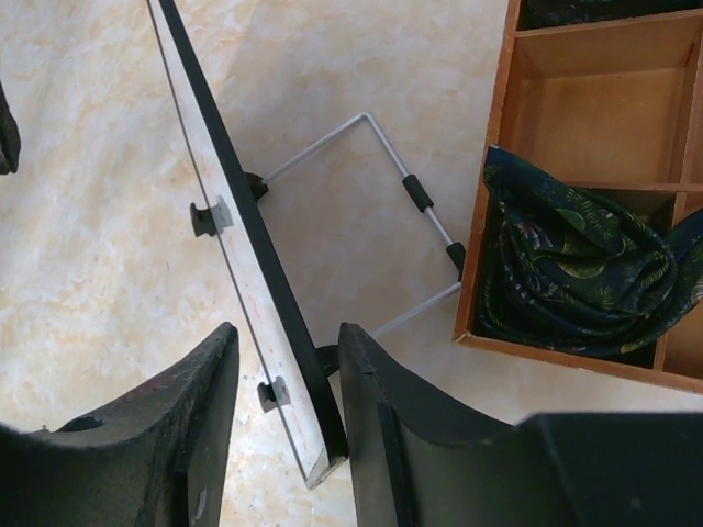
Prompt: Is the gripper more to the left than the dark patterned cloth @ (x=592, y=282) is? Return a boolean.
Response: true

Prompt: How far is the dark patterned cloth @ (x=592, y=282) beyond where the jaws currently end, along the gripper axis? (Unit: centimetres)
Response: 4 centimetres

